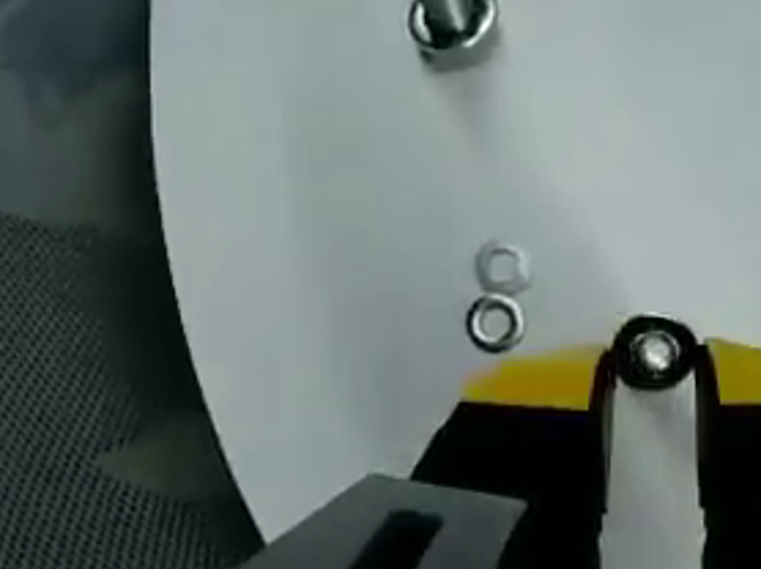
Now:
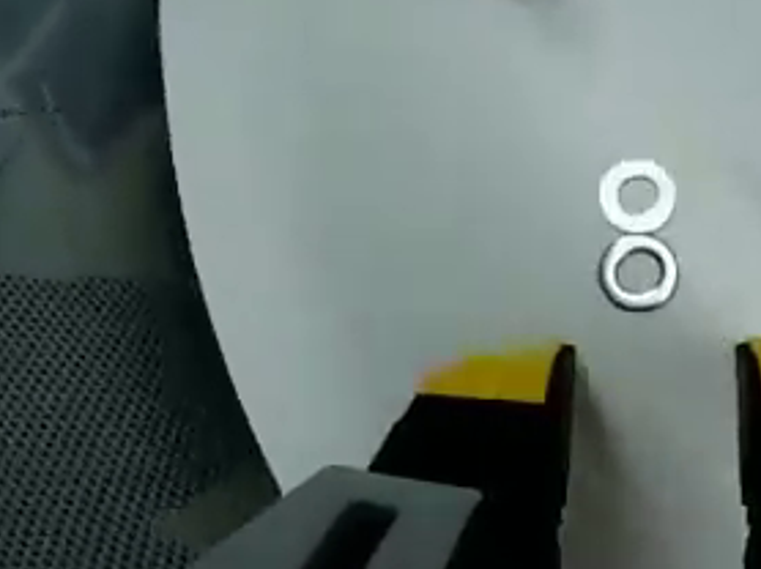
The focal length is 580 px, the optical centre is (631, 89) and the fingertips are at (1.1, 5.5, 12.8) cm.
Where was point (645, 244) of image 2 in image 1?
[503, 302]
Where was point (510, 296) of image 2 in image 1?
[403, 325]
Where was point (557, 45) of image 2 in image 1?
[470, 134]
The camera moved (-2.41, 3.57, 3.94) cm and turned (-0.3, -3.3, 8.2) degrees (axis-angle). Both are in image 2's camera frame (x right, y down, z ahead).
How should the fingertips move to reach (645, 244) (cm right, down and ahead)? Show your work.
In image 1: (503, 302)
Lens distortion: too large to triangulate
Estimated depth ≈ 13.9 cm
Right of the camera = (x - centre x) * depth / focal length = (645 - 631) * 13.9 / 580 = 0.3 cm
Down from the camera = (y - centre y) * depth / focal length = (244 - 89) * 13.9 / 580 = 3.7 cm
Offset = (right, down, depth) - fingertips = (0.3, 3.7, 13.9) - (1.1, 5.5, 12.8) = (-0.8, -1.8, 1.1) cm
Is that point where the fingertips would close? maybe
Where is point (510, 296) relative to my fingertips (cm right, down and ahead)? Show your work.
In image 1: (403, 325)
Lens distortion: too large to triangulate
Estimated depth ≈ 13.6 cm
Right of the camera ≈ -3.0 cm
Down from the camera ≈ 5.2 cm
Offset = (right, down, depth) - fingertips = (-3.0, 5.2, 13.6) - (1.1, 5.5, 12.8) = (-4.1, -0.3, 0.8) cm
Is that point where the fingertips would close? maybe
